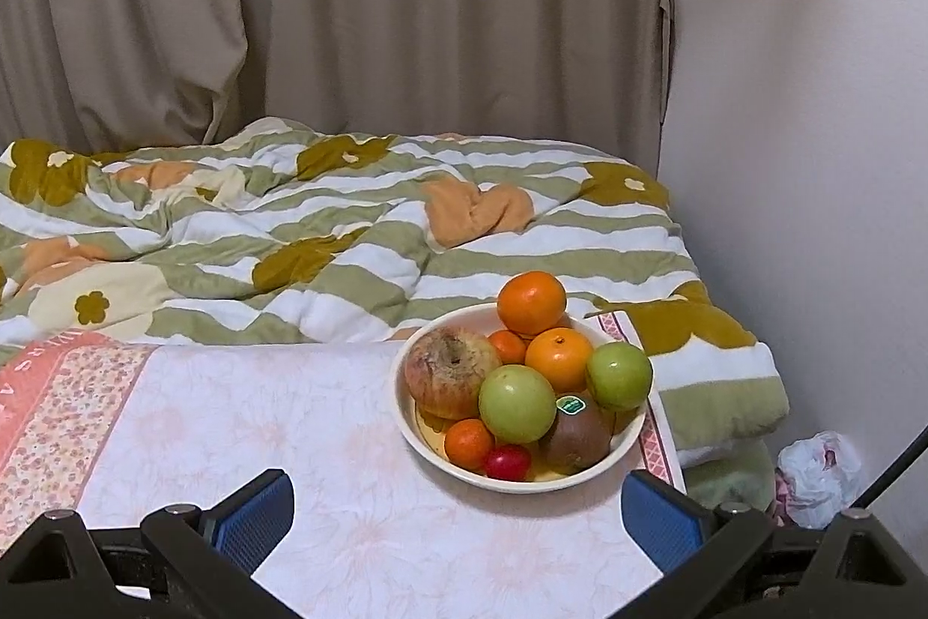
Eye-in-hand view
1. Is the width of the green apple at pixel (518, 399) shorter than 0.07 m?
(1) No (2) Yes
2
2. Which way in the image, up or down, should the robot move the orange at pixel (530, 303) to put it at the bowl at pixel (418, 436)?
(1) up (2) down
2
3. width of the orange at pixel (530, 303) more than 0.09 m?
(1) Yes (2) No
2
